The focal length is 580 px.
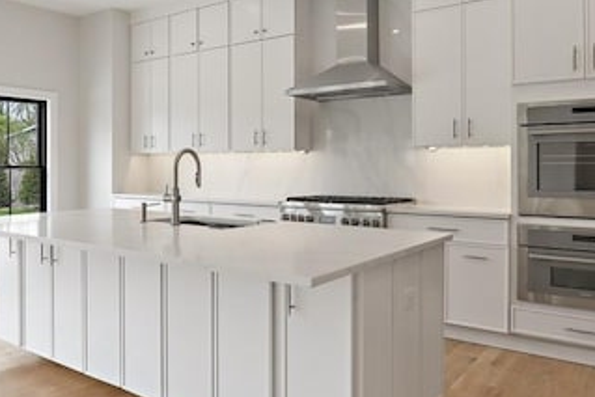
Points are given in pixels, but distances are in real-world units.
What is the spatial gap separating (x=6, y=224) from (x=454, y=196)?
11.0ft

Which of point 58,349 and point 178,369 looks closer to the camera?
point 178,369

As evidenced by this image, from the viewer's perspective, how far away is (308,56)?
17.7 feet

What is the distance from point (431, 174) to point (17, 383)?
11.3 feet

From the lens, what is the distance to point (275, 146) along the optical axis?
211 inches

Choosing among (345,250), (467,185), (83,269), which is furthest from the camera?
(467,185)

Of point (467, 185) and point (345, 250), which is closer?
point (345, 250)

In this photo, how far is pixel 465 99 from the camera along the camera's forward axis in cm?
438

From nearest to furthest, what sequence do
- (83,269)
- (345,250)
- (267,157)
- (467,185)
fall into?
(345,250), (83,269), (467,185), (267,157)

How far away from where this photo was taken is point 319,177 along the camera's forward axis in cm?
552

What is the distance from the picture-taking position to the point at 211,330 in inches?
97.6

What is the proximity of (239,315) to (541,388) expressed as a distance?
190cm

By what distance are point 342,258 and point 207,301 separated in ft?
2.28

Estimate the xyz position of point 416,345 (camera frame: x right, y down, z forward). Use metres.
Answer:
(0.49, 0.62, 2.62)

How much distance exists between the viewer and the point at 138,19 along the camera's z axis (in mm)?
6188

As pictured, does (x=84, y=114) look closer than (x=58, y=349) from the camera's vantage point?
No

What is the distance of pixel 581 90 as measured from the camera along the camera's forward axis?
3.77m

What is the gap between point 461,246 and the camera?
165 inches

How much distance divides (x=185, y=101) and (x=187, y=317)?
372cm

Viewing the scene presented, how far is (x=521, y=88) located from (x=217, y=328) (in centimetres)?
262

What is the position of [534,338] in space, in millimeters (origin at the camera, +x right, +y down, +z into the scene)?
(1453, 864, 3990)

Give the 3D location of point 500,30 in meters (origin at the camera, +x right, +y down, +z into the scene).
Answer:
(1.38, -1.17, 4.20)

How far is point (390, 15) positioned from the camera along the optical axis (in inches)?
197
